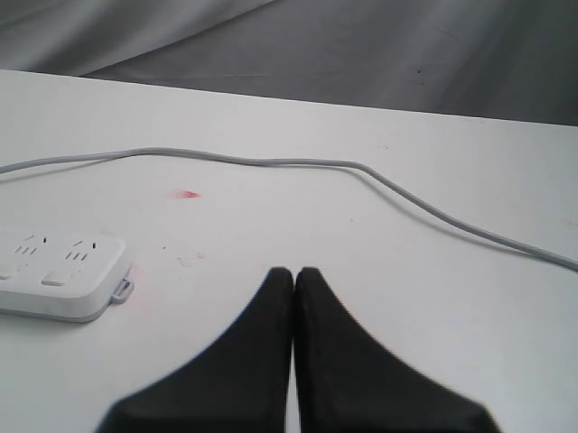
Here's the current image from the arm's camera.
lateral delta fingertips to the power strip @ column 65, row 275
Answer: left 16.4 cm
Project the fingertip-to-power strip @ column 65, row 275 vector onto the approach axis: how long is it?
Answer: approx. 19.2 cm
